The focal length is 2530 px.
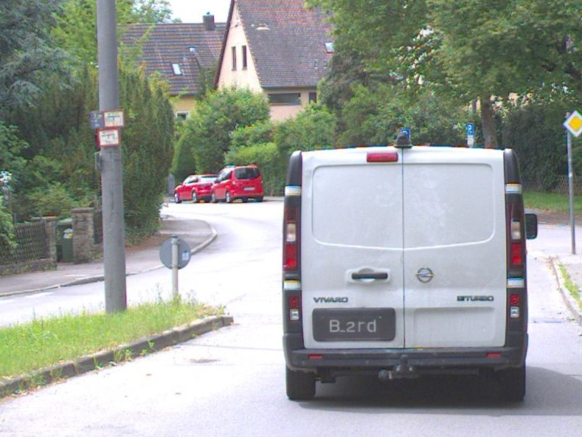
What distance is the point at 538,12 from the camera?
76.5 metres

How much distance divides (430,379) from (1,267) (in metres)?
35.1

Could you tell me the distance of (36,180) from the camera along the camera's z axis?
6511 centimetres

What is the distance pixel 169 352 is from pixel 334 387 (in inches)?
282

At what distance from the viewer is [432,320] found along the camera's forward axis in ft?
59.6

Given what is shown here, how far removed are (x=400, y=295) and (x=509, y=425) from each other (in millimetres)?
1244

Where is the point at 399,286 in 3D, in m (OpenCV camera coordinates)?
(0.78, 0.48, 18.12)

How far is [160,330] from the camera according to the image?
88.2ft

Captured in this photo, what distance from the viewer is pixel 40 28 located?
6903cm

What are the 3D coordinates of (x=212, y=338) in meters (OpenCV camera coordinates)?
(-0.90, 1.38, 29.38)

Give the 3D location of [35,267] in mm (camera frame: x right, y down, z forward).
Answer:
(-5460, 1035, 54371)

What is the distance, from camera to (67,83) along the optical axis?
7110cm

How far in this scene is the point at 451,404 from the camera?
19.5 metres

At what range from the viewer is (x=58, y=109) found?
69.4m

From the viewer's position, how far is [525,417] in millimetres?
18389

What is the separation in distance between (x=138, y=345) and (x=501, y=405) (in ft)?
22.1
